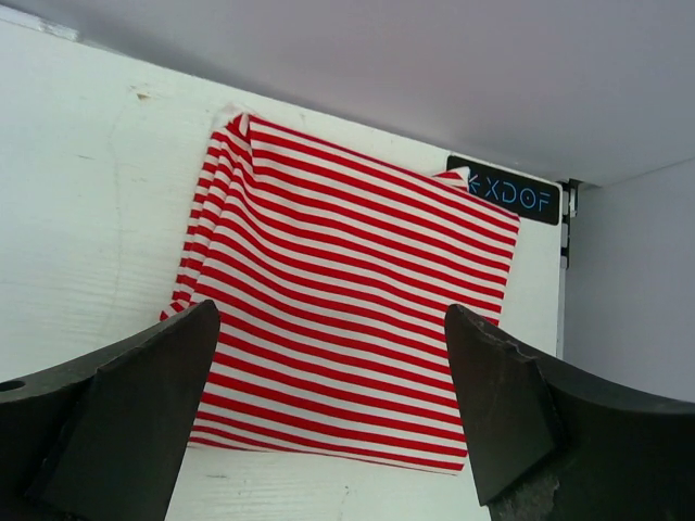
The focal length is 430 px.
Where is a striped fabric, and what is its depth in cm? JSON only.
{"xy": [331, 254], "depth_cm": 27.2}
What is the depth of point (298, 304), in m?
0.26
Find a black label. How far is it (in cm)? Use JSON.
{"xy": [532, 200], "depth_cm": 34.6}
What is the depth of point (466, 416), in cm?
12.5
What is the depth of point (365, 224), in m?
0.28
